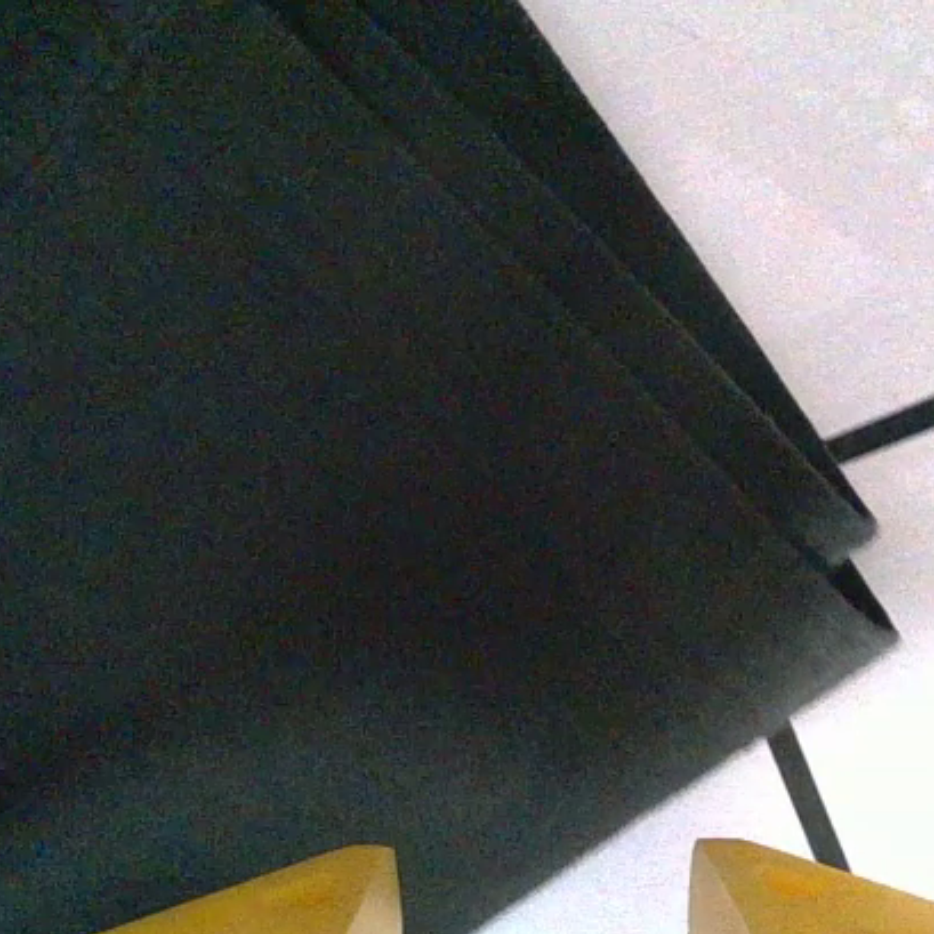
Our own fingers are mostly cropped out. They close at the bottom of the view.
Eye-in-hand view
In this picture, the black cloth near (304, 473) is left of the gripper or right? Left
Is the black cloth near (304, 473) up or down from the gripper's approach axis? Up
